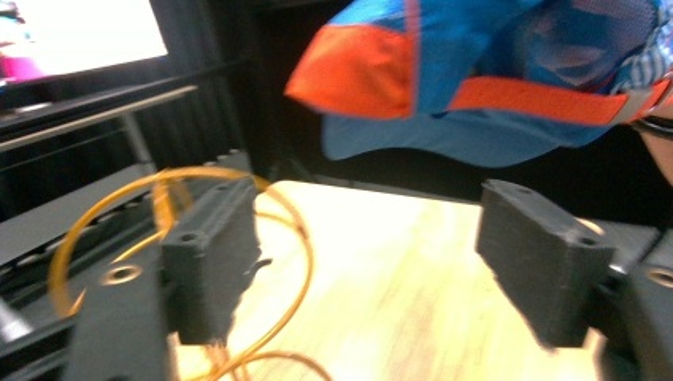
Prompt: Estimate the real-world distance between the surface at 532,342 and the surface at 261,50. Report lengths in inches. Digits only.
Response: 55.3

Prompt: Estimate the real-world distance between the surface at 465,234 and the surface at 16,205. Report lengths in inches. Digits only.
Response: 74.7

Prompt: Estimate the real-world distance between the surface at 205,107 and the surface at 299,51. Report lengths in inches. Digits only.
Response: 48.2

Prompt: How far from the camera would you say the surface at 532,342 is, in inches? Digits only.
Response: 13.8

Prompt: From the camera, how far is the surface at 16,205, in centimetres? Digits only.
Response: 151.9

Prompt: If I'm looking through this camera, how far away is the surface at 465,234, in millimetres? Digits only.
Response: 527

